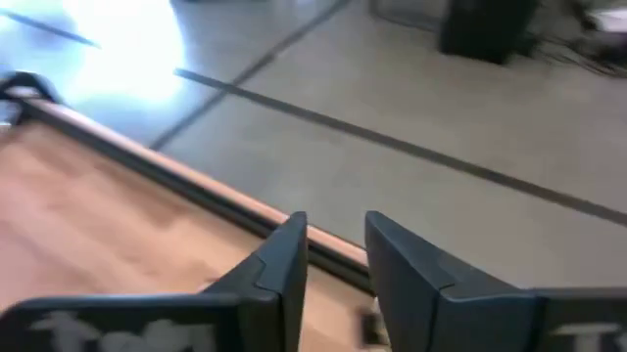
the spot at pixel (498, 110) camera distance: 1.8 meters
depth order the spot at pixel (525, 109) vs the spot at pixel (217, 42) - farther: the spot at pixel (217, 42)
the spot at pixel (288, 322) or the spot at pixel (412, 80) nearer camera: the spot at pixel (288, 322)
farther of the spot at pixel (30, 187) and the spot at pixel (517, 213): the spot at pixel (517, 213)
the spot at pixel (525, 109) to the spot at pixel (288, 322) straight line: 2.2 meters
measured distance the spot at pixel (30, 187) to the spot at pixel (217, 42): 2.3 meters
distance the spot at pixel (498, 110) to the spot at pixel (412, 80): 0.5 meters
